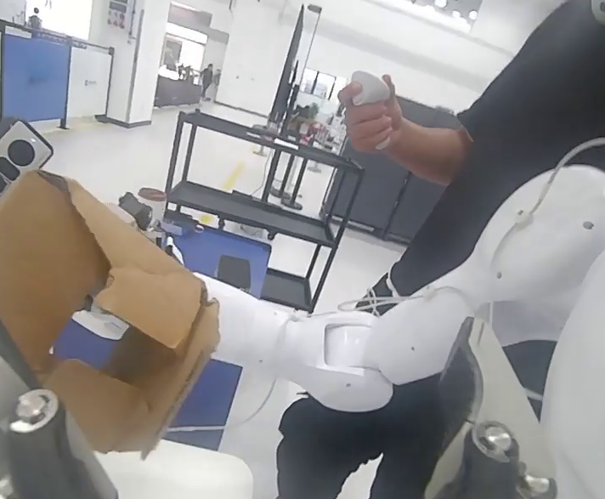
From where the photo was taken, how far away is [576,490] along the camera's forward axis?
18.0 centimetres

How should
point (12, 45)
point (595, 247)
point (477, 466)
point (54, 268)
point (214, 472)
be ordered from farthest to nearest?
point (12, 45), point (214, 472), point (595, 247), point (54, 268), point (477, 466)

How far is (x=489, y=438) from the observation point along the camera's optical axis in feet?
0.265

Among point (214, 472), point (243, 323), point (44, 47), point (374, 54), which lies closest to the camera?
point (243, 323)

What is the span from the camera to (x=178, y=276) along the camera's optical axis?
15.4 centimetres

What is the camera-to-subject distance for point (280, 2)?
6671 mm

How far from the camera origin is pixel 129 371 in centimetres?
15.8

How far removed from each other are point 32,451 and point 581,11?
0.872 m

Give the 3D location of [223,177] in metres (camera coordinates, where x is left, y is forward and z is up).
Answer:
(0.993, 5.213, 0.907)

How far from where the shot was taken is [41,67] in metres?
4.543

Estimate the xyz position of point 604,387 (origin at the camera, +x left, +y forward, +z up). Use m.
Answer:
(-0.128, 0.171, -0.058)

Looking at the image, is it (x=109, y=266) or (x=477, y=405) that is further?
(x=109, y=266)

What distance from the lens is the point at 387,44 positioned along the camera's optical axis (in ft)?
21.997

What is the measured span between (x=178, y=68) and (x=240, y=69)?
1044 mm

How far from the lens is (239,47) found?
677.4 cm

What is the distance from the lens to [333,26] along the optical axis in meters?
6.700

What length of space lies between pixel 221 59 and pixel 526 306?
291.14 inches

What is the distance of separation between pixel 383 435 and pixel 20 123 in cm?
76.3

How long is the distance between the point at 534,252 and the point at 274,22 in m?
7.319

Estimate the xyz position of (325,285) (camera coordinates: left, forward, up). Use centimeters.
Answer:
(-19.6, 343.9, -30.1)

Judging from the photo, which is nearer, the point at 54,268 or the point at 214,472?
the point at 54,268

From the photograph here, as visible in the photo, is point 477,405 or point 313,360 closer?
point 477,405

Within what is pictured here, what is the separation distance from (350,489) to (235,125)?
1.590 metres
